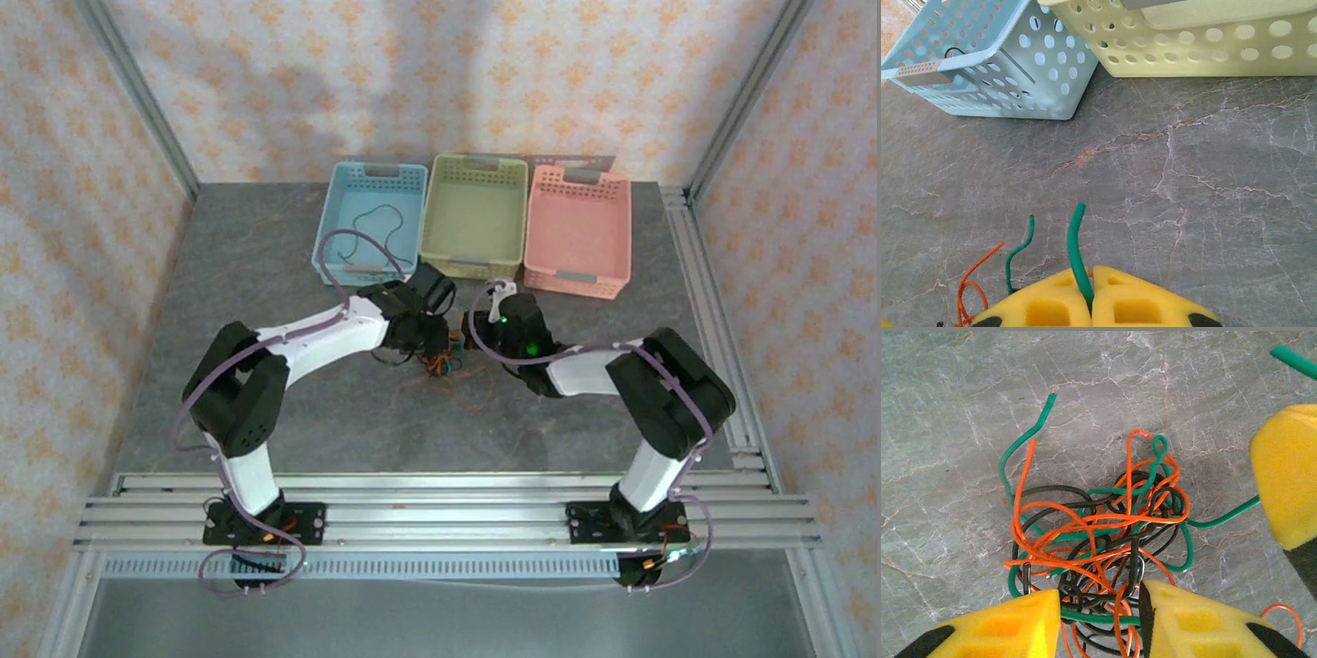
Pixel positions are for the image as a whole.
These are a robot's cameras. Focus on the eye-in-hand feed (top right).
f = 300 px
The distance between the lens and the point at (x=916, y=118) is 0.402 m.
The point at (x=1015, y=113) is at a depth of 0.260 m.
When the point at (x=995, y=9) and the point at (x=1064, y=203) are compared by distance to the camera, the closer is the point at (x=1064, y=203).
